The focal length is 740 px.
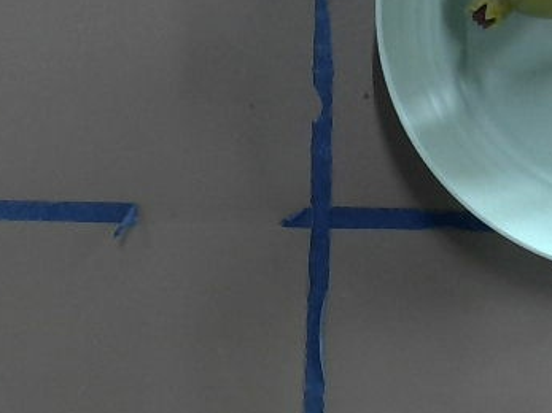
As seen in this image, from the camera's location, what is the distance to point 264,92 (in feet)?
1.158

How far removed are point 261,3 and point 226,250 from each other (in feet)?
0.392

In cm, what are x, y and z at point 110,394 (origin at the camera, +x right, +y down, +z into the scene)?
(-8.0, 9.1, 37.3)

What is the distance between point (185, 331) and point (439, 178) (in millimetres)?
146

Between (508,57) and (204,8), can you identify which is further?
(204,8)

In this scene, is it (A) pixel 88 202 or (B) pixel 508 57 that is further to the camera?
(A) pixel 88 202

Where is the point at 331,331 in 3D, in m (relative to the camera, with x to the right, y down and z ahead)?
(0.026, 0.059, 0.346)

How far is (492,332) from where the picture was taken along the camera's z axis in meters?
0.329

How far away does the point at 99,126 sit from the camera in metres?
0.373

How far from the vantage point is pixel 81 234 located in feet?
1.233

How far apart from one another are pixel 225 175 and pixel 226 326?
0.237ft

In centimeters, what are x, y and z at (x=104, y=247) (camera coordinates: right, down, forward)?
(-8.3, 2.0, 37.3)

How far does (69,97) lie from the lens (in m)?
0.377

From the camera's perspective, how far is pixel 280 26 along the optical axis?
1.151ft

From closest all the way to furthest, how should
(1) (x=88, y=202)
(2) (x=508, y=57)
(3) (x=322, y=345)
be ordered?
(2) (x=508, y=57)
(3) (x=322, y=345)
(1) (x=88, y=202)

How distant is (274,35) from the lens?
1.154ft

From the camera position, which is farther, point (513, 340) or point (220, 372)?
point (220, 372)

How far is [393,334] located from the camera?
1.113 feet

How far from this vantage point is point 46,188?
380mm

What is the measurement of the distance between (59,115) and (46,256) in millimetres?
70

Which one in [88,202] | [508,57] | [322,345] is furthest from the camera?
[88,202]

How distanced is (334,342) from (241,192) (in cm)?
8.4

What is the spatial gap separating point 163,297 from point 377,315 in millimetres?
105
